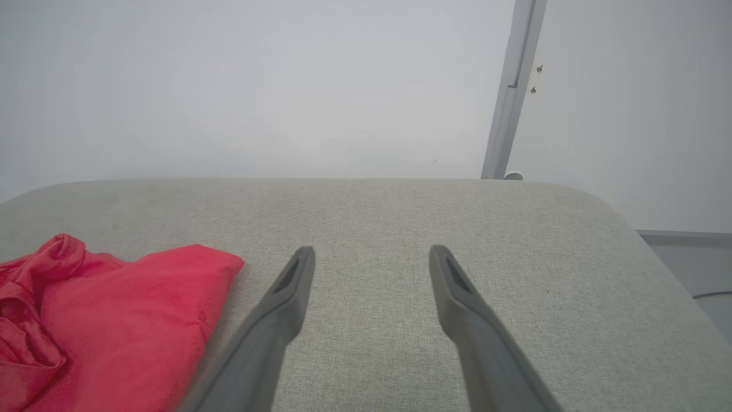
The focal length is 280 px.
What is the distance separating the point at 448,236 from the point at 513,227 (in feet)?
0.284

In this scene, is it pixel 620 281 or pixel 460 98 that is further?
pixel 460 98

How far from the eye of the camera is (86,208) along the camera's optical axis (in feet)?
1.477

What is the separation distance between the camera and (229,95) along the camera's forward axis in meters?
0.583

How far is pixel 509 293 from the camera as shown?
0.867 feet

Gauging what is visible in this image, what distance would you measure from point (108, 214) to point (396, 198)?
0.447 meters

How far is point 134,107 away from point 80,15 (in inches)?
7.37

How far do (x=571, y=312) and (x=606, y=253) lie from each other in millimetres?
113

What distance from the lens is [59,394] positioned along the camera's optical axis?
190mm

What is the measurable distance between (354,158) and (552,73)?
17.43 inches

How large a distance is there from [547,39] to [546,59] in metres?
0.035

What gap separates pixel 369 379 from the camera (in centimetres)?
21.3

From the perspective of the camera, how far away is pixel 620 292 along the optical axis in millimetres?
262

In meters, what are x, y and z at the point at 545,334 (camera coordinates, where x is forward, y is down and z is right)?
(0.231, 0.109, 0.152)

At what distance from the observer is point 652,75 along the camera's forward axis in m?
0.545

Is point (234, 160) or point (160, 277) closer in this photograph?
point (160, 277)

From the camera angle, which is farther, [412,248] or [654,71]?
[654,71]

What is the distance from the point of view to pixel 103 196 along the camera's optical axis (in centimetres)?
47.8

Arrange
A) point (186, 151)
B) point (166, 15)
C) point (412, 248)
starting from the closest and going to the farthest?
point (412, 248) < point (166, 15) < point (186, 151)

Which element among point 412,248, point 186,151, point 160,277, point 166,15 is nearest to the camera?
point 160,277

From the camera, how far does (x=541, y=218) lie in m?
0.360

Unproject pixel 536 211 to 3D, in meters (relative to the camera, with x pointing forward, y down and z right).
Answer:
(0.376, 0.010, 0.232)

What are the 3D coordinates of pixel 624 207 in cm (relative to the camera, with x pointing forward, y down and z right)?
(71.6, 0.8, 68.4)
